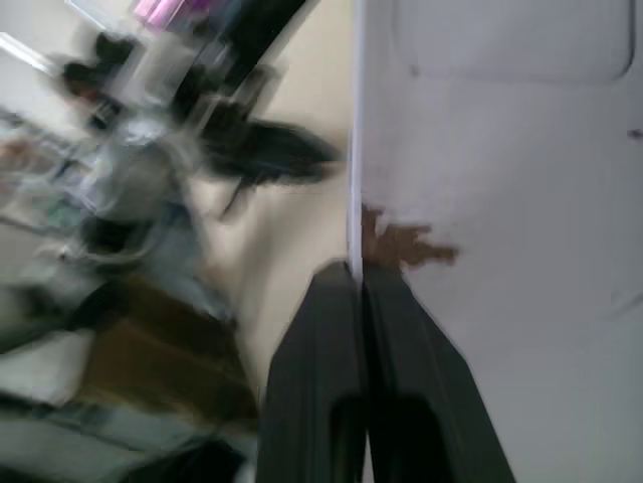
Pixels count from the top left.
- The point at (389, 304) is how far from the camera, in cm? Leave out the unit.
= 7.2
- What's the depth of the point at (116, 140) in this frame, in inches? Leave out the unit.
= 10.9
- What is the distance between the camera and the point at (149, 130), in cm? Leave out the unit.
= 25.2
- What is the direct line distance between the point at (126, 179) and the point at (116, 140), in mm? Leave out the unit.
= 35
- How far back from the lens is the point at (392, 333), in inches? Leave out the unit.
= 2.6
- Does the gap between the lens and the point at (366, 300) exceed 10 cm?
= no
